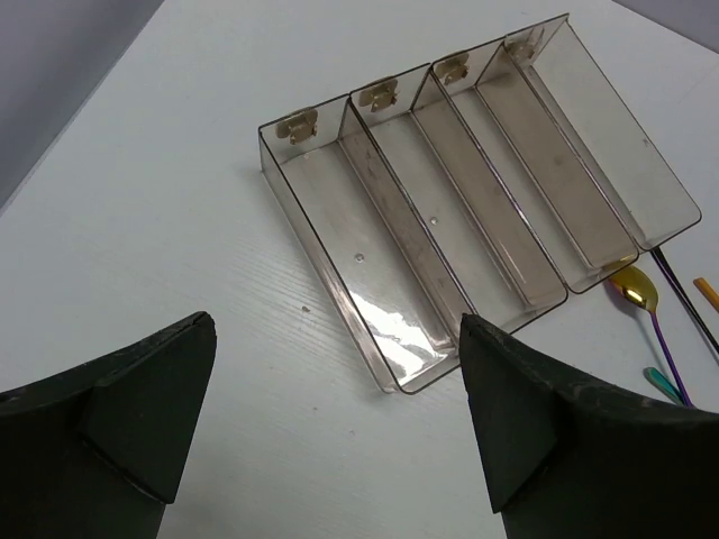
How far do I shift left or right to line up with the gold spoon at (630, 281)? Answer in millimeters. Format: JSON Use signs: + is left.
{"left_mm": -265}
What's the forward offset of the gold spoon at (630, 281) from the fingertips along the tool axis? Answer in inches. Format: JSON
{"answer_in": 6.8}
